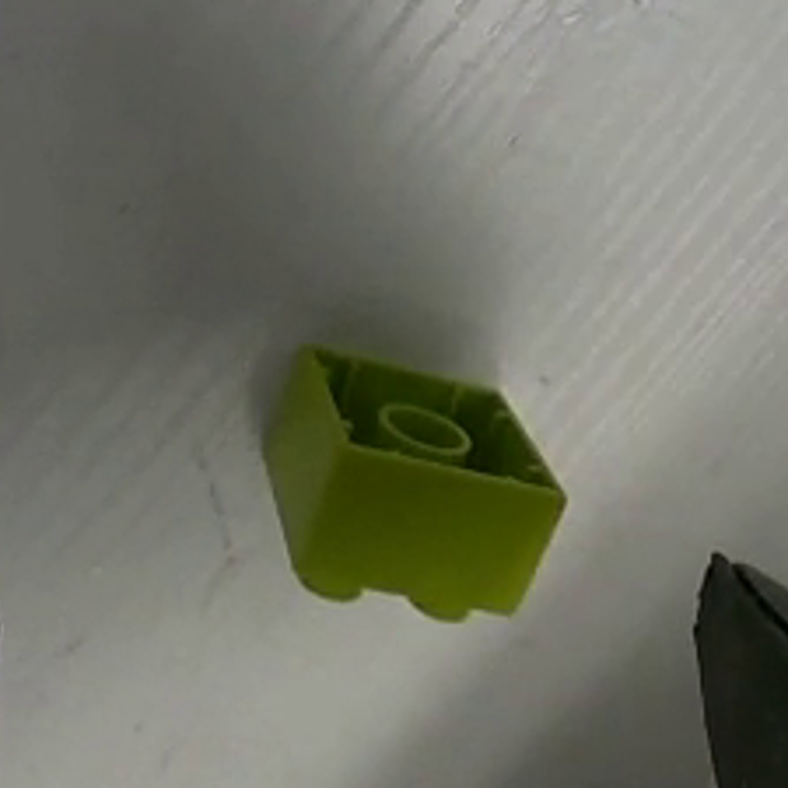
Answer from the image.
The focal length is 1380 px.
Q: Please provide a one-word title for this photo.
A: Brick
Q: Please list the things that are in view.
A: Green toy brick, pale surface, dark gripper tip
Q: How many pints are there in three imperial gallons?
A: There are 24 pints in three imperial gallons.
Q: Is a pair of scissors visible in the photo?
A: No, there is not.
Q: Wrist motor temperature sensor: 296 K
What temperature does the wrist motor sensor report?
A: The wrist motor sensor reports a temperature of 296 K.
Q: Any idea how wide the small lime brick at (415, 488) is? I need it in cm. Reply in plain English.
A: The breadth of the small lime brick at (415, 488) is about 4.1 centimeters.
